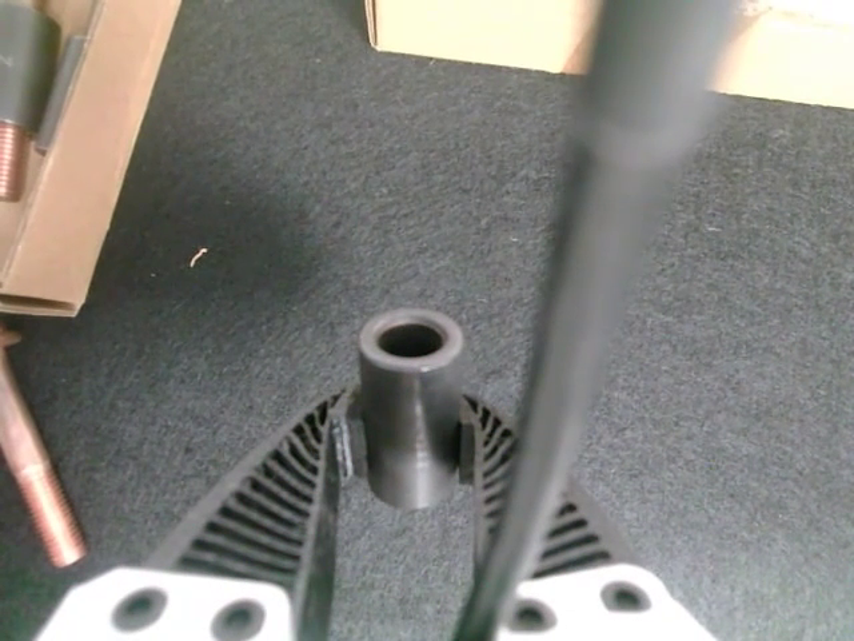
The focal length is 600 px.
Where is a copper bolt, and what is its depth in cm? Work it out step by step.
Location: (14, 136)
Edge pixels: (14, 124), (14, 200)
Size in pixels = 200 - 124 = 76 px
Physical size ≈ 2.2 cm
Distance = focal length * physical size / size in pixels = 600 * 2.2 / 76 = 17.4 cm
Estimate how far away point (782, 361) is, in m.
0.20
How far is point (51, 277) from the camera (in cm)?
17.3
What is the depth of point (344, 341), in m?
0.20
